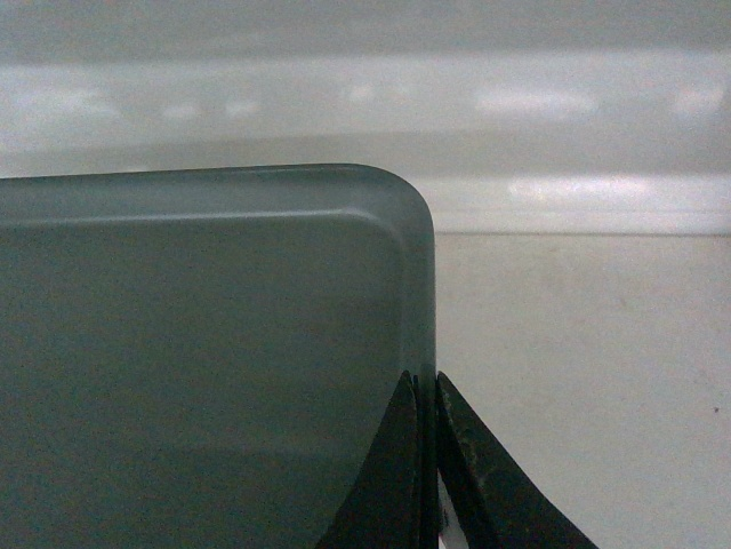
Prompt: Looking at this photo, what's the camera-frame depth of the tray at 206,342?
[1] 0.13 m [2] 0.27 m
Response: [1] 0.13 m

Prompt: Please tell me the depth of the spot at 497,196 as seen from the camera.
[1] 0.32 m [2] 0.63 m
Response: [1] 0.32 m

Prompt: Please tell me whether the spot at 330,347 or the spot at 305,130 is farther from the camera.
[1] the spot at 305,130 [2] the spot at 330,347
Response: [1] the spot at 305,130

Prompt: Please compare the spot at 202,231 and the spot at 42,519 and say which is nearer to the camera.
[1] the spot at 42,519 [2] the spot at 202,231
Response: [1] the spot at 42,519

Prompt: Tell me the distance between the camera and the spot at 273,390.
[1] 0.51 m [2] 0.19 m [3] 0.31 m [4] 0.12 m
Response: [4] 0.12 m

